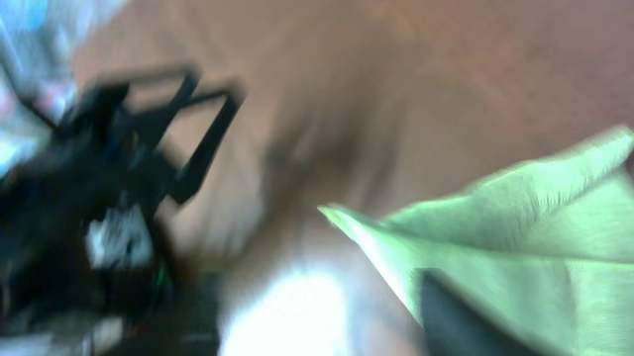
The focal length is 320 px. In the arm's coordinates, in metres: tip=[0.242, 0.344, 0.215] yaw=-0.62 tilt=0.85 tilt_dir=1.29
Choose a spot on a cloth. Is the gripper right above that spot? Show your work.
Cloth: at (525, 238)
Where the gripper would land: (401, 295)
Offset right in the picture ≈ 0.106 m
Offset up in the picture ≈ 0.045 m
Picture right, in the arm's axes = (cos(yaw), sin(yaw)) = (cos(-0.62), sin(-0.62)) = (0.814, -0.581)
Picture up, in the arm's axes = (-sin(yaw), cos(yaw)) = (0.581, 0.814)
Move = offset right × picture right + offset up × picture up = 0.106 × (0.814, -0.581) + 0.045 × (0.581, 0.814) = (0.112, -0.025) m
Goal = tip + move = (0.242, 0.344) + (0.112, -0.025) = (0.354, 0.319) m
Length of the move = √(0.112² + (-0.025)²) = 0.115 m
Lined up (within 0.02 m)? 0.115 ≥ 0.02, so no
